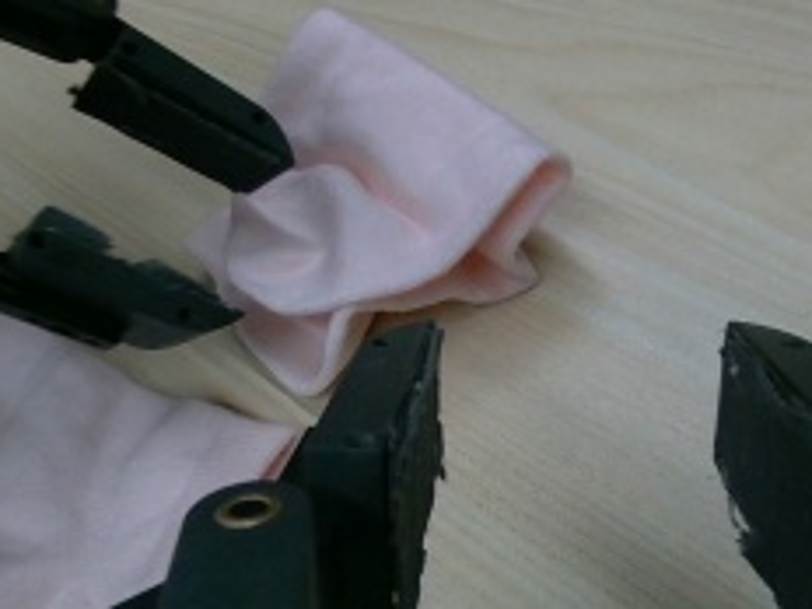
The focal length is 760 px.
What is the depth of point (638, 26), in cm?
21.0
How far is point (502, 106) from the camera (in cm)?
20.6
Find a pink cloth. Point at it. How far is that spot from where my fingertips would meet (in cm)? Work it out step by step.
Where the fingertips would meet: pixel (572, 394), depth ≈ 11.2 cm
Pink cloth: pixel (386, 229), depth ≈ 16.4 cm
Ahead = object depth - fingertip depth = 16.4 - 11.2 = 5.2 cm
Right of the fingertips ≈ -3.6 cm
Down from the fingertips ≈ -3.2 cm
Straight-line distance = √(ahead² + right² + down²) = √(5.2² + (-3.6)² + (-3.2)²) = 7.1 cm
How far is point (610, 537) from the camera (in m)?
0.14
